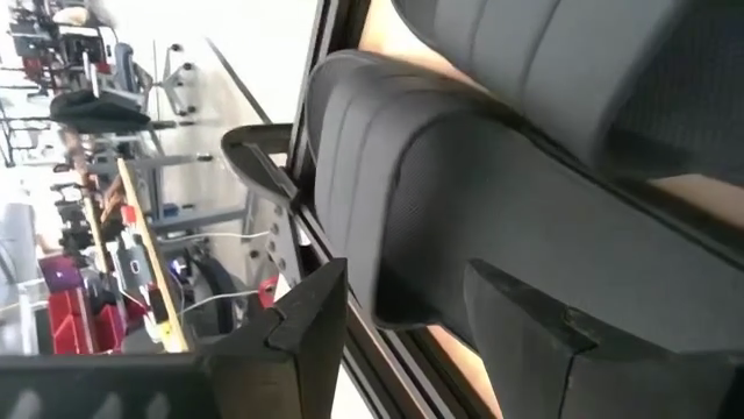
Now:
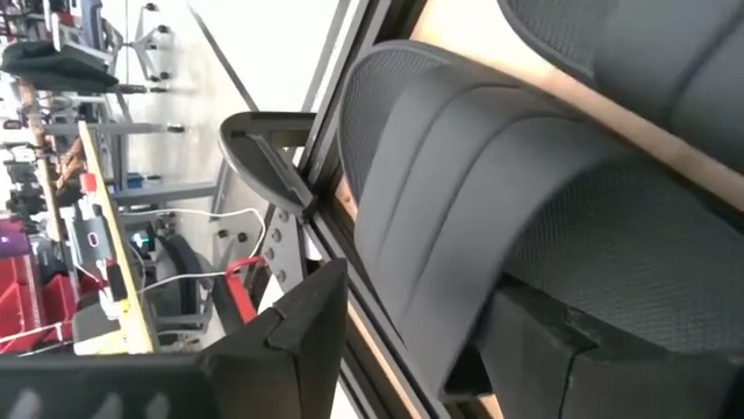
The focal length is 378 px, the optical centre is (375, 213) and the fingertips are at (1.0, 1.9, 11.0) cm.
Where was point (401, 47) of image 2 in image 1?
[342, 55]
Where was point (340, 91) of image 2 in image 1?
[305, 97]
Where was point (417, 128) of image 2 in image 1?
[340, 114]
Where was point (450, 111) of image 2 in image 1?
[360, 97]
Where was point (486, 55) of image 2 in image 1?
[410, 55]
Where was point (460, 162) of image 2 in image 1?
[360, 133]
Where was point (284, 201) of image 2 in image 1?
[275, 196]
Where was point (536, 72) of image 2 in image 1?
[443, 65]
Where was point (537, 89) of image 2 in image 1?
[442, 77]
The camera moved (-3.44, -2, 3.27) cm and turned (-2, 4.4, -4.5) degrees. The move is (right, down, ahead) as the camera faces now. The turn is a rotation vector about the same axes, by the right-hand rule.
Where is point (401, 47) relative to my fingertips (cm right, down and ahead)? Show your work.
Same point in image 1: (342, 55)
Lens distortion: small
Without the rotation = (342, 55) rotated by (2, -4.4, 4.5) degrees = (325, 35)
Parallax in x = 325 - 401 = -76 px
Pixels from centre = 325 - 375 = -50 px
Depth = (focal length * move right - pixels from centre * move ahead) / parallax = (378 * (-3.44) - (-50) * 3.27) / (-76) = (-1300.32 - (-163.5)) / (-76) = -1136.82 / (-76) = 15.0 cm
Right of the camera = (x - centre x) * depth / focal length = (401 - 375) * 15.0 / 378 = 1.0 cm
Down from the camera = (y - centre y) * depth / focal length = (47 - 213) * 15.0 / 378 = -6.6 cm
Offset = (right, down, depth) - fingertips = (1.0, -6.6, 15.0) - (1.0, 1.9, 11.0) = (0.0, -8.5, 4.0) cm
If I closed now, would that point be between the fingertips? no
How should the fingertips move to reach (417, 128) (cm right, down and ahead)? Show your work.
Same point in image 1: (340, 114)
Lens distortion: small
Without the rotation = (340, 114) rotated by (2, -4.4, 4.5) degrees = (319, 95)
Parallax in x = 319 - 417 = -98 px
Pixels from centre = 319 - 375 = -56 px
Depth = (focal length * move right - pixels from centre * move ahead) / parallax = (378 * (-3.44) - (-56) * 3.27) / (-98) = (-1300.32 - (-183.12)) / (-98) = -1117.2 / (-98) = 11.4 cm
Right of the camera = (x - centre x) * depth / focal length = (417 - 375) * 11.4 / 378 = 1.3 cm
Down from the camera = (y - centre y) * depth / focal length = (128 - 213) * 11.4 / 378 = -2.6 cm
Offset = (right, down, depth) - fingertips = (1.3, -2.6, 11.4) - (1.0, 1.9, 11.0) = (0.3, -4.5, 0.4) cm
If I closed now, would that point be between the fingertips? no
